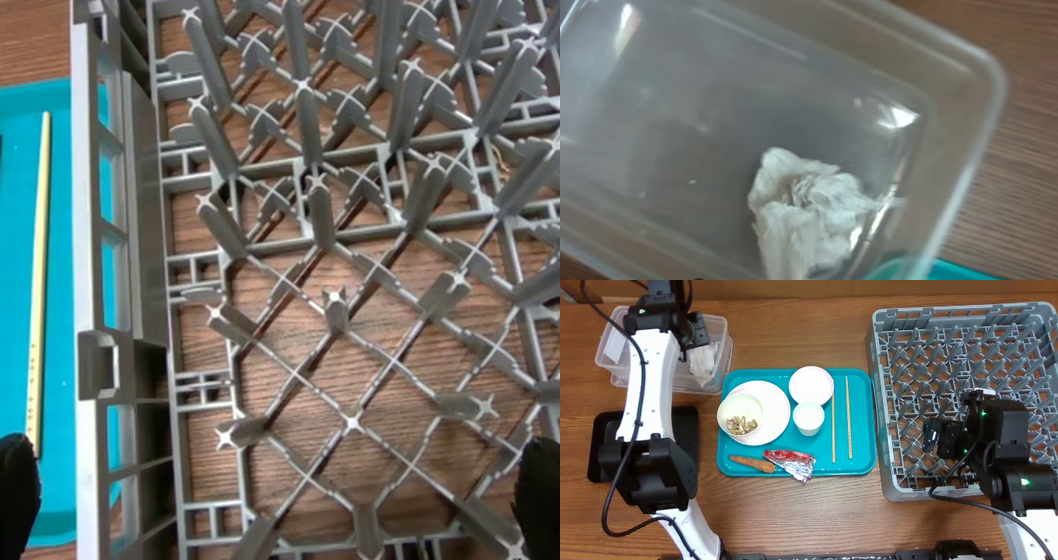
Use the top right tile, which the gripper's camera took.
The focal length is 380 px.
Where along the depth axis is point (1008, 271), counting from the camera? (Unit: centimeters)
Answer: 27.3 cm
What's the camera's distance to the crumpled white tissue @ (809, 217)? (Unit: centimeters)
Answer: 27.4 cm
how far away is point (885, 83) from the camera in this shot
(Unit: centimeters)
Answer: 29.4 cm
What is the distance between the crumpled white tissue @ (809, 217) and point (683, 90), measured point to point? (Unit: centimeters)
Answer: 14.1 cm
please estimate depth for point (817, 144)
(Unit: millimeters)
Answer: 291 mm
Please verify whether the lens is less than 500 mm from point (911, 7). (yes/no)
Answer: yes
